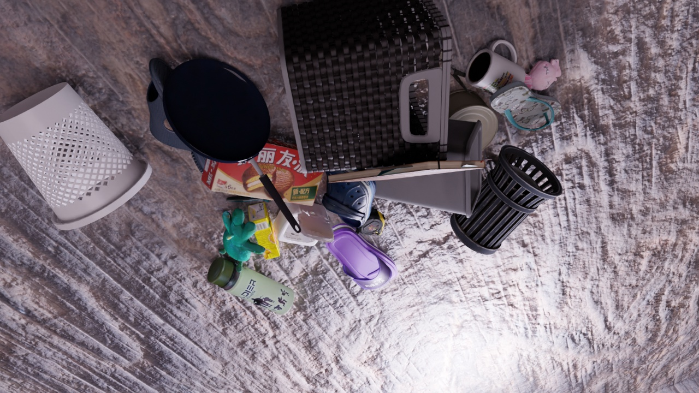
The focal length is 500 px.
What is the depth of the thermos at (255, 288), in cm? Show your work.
Edges: (210, 266), (291, 306)
True size parallel to the image plane ≈ 23.0 cm
Apparent size = √((291 - 210)² + (306 - 266)²) = 90 px
Distance = focal length × true size / apparent size = 500 × 23.0 / 90 = 127.8 cm
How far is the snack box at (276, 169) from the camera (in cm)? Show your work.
Edges: (205, 162), (322, 180)
True size parallel to the image plane ≈ 23.5 cm
Apparent size = √((322 - 205)² + (180 - 162)²) = 118 px
Distance = focal length × true size / apparent size = 500 × 23.5 / 118 = 99.6 cm
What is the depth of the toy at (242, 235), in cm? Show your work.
Edges: (223, 212), (261, 254)
True size parallel to the image plane ≈ 12.9 cm
Apparent size = √((261 - 223)² + (254 - 212)²) = 57 px
Distance = focal length × true size / apparent size = 500 × 12.9 / 57 = 113.2 cm
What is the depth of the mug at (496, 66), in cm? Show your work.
Edges: (466, 80), (517, 56)
True size parallel to the image plane ≈ 11.2 cm
Apparent size = √((517 - 466)² + (80 - 56)²) = 56 px
Distance = focal length × true size / apparent size = 500 × 11.2 / 56 = 100.0 cm
